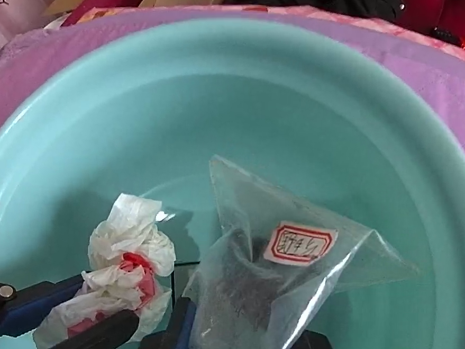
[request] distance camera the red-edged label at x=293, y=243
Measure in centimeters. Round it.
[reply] The camera is 10 cm from the red-edged label at x=293, y=243.
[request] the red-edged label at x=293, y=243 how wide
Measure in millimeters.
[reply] It measures about 12 mm.
